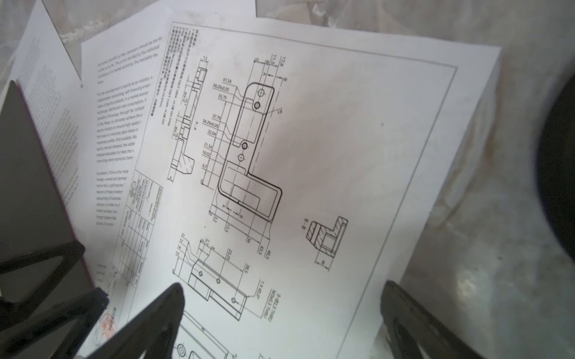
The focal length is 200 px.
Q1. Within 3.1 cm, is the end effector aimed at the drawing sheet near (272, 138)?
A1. no

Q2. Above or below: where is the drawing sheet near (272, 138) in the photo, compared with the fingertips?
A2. above

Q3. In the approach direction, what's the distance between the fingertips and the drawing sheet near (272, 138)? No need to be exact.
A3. 5 cm

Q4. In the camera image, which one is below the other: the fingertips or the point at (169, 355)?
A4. the point at (169, 355)

